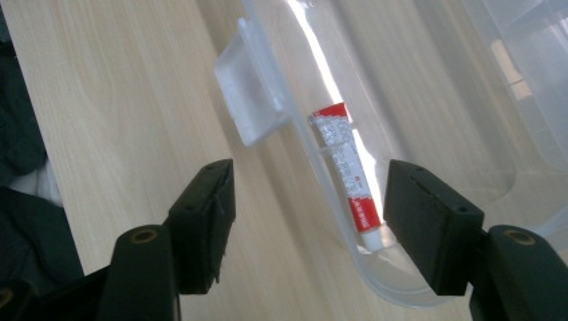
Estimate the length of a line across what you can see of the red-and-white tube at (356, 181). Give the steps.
Physical size ≈ 12.3 cm
Edge pixels: (325, 109), (381, 239)
Apparent size = √((381 − 325)² + (239 − 109)²) = 142 px
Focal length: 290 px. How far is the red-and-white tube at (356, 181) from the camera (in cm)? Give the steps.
Distance = focal length × physical size / apparent size = 290 × 12.3 / 142 = 25.1 cm
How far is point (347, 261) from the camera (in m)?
0.26
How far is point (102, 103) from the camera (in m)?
0.27
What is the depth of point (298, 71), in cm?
27.3
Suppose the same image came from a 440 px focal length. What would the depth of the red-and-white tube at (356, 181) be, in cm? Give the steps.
Distance = focal length × physical size / apparent size = 440 × 12.3 / 142 = 38.1 cm
